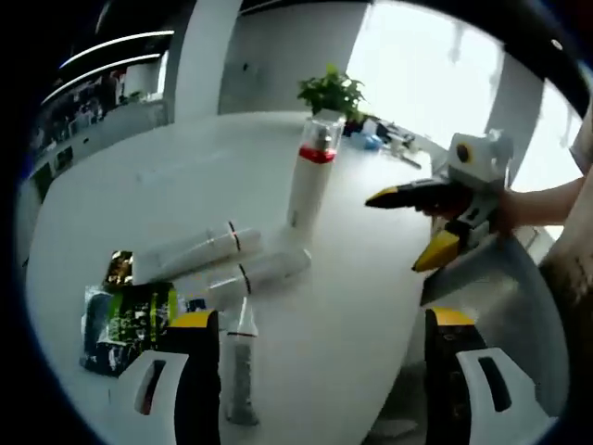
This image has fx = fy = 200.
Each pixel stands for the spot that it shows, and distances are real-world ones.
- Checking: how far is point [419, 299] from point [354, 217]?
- ~0.191 metres
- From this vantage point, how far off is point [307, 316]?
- ~0.197 metres
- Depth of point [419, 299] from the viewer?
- ~0.241 metres
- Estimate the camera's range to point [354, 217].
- ~0.366 metres
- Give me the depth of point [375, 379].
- ~0.150 metres
